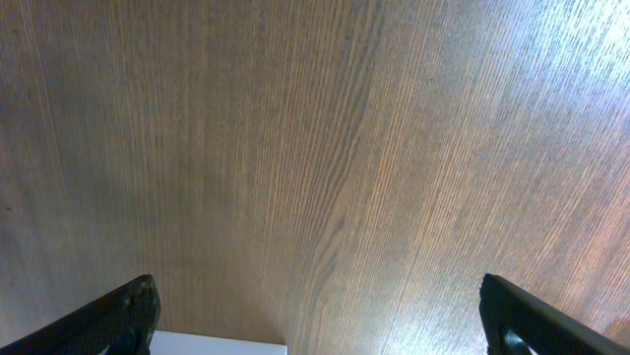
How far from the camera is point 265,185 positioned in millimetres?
290

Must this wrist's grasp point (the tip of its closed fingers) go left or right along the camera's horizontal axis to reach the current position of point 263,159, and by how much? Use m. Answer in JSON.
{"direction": "left", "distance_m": 0.043}

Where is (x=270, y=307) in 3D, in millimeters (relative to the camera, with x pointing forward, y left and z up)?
(342, 45, -140)

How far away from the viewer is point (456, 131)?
254mm

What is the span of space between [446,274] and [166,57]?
31.4 cm

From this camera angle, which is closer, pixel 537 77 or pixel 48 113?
pixel 537 77

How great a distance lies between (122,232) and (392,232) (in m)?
0.271

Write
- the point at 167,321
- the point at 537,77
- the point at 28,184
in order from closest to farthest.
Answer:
the point at 537,77, the point at 28,184, the point at 167,321

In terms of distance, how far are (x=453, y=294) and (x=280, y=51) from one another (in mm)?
275

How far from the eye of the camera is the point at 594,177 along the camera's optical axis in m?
0.256

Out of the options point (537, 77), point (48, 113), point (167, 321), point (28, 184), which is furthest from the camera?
point (167, 321)

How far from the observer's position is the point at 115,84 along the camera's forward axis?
0.884 ft

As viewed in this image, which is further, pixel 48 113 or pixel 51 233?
pixel 51 233

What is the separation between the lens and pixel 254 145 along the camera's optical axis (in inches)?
10.89

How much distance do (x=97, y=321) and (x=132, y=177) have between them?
0.264 metres

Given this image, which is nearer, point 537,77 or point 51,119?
point 537,77

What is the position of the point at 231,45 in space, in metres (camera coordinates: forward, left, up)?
(0.248, 0.063, 0.102)

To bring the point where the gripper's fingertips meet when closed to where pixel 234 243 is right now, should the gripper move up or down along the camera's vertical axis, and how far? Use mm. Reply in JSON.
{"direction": "down", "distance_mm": 31}

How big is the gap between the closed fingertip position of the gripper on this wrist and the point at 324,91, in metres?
0.189

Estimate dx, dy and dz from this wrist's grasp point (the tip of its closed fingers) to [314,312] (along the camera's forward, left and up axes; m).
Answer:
(0.243, -0.003, -0.109)

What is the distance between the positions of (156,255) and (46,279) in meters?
0.149

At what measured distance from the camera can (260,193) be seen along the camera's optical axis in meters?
0.293

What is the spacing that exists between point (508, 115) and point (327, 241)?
0.185 meters

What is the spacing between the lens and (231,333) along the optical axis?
0.363 m

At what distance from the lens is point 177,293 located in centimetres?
34.9

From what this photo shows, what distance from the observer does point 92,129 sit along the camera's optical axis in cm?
28.7

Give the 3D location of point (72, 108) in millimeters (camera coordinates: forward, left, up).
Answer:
(282, 214, 60)
